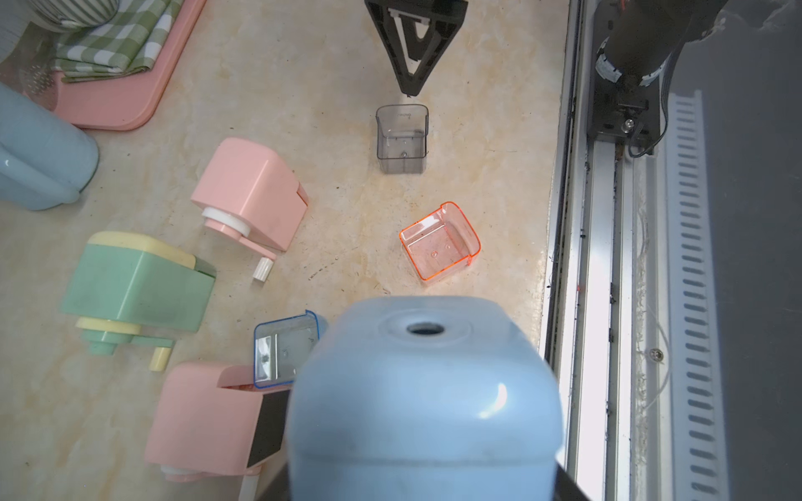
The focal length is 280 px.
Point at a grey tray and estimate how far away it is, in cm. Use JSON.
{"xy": [401, 143], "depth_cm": 31.1}
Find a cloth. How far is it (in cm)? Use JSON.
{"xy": [108, 47], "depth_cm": 34.7}
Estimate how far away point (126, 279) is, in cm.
19.8
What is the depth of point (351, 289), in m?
0.263
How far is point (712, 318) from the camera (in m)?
0.242
